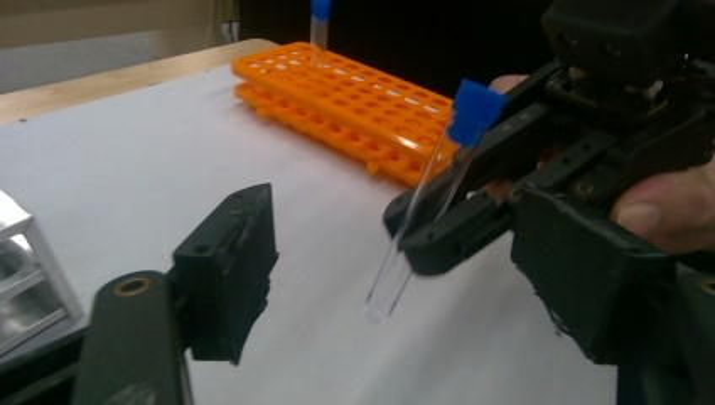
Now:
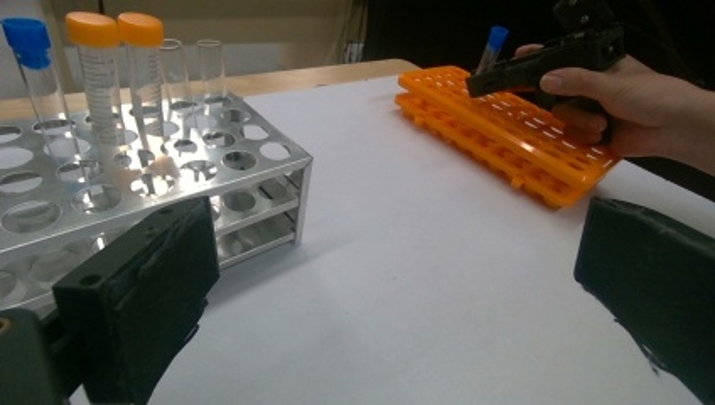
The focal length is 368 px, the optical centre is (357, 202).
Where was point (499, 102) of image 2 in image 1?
[351, 77]
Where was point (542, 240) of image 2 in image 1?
hidden
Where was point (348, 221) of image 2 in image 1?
[160, 265]
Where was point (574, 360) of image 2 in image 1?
[430, 373]
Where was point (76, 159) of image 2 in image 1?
out of view
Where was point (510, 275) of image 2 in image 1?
[362, 285]
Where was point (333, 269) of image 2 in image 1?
hidden
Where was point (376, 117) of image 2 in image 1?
[215, 115]
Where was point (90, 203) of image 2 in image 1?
out of view
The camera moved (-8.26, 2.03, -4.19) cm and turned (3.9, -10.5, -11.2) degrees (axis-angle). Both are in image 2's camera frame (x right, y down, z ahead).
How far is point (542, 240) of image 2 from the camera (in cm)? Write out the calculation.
In image 1: hidden, so can't triangulate
Estimated depth ≈ 32.7 cm
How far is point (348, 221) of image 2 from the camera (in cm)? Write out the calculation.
In image 1: (160, 265)
Lens distortion: small
Corrected for the turn = (160, 265) rotated by (-3.9, 10.5, 11.2) degrees = (228, 254)
Parallax in x = 228 - 348 = -120 px
Pixels from centre = 228 - 357 = -129 px
Depth = (focal length · move right - pixels from centre · move ahead) / parallax = (368 · (-8.26) - (-129) · (-4.19)) / (-120) = (-3039.68 - 540.51) / (-120) = -3580.19 / (-120) = 29.8 cm
